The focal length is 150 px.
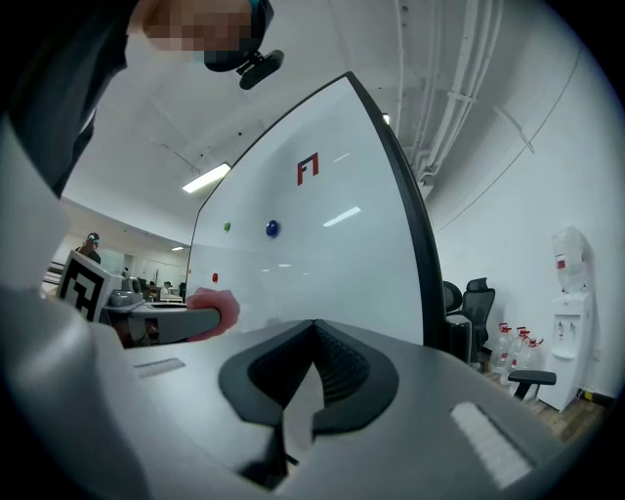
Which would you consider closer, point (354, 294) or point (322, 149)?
point (354, 294)

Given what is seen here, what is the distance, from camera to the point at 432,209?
8.243 ft

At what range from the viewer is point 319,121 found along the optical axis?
266mm

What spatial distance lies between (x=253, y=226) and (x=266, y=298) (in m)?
0.170

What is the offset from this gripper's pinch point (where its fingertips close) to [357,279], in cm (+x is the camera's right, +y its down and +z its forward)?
(5.6, -1.6, 5.3)

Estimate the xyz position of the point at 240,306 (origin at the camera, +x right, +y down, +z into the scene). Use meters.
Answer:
(-0.163, 0.132, 0.296)

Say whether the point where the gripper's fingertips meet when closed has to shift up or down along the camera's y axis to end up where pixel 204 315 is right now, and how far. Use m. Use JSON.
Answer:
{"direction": "down", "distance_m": 0.025}

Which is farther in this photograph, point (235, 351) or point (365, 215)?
point (365, 215)

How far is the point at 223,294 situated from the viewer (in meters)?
0.168

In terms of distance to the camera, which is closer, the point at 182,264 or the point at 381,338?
the point at 381,338

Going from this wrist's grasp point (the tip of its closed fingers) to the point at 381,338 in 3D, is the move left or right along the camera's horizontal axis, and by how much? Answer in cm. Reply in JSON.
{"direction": "right", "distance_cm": 4.6}

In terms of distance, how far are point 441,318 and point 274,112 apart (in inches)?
116.21

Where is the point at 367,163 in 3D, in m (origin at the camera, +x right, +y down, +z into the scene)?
(0.073, -0.114, 0.180)

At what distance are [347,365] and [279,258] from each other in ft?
0.655

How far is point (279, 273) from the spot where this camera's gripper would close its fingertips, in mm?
140

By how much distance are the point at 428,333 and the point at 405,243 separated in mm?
89

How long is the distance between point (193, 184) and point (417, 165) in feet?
12.990

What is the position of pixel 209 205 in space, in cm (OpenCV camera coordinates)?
(-59.7, -23.7, 72.5)

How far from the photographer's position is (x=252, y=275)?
0.942 feet

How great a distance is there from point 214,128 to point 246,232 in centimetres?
306.0

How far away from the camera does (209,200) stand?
76.3cm

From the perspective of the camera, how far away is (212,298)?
0.155 meters

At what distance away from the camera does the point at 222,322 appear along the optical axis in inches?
6.18

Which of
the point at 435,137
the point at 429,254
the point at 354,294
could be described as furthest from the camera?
the point at 435,137

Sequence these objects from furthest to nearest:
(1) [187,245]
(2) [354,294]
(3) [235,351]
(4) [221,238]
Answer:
(1) [187,245], (4) [221,238], (2) [354,294], (3) [235,351]

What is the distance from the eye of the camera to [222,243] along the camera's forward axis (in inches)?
17.38

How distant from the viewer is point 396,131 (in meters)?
1.680
